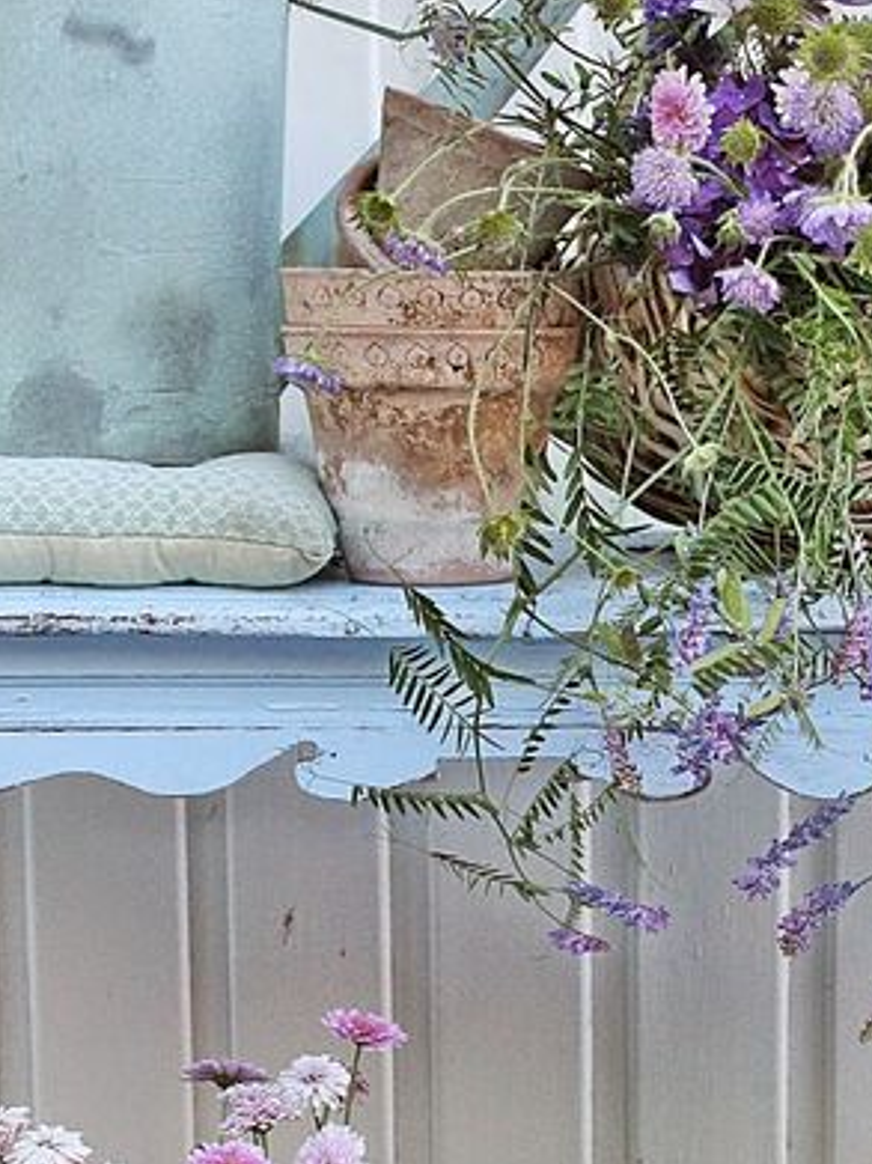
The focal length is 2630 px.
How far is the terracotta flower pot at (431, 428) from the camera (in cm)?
144.9
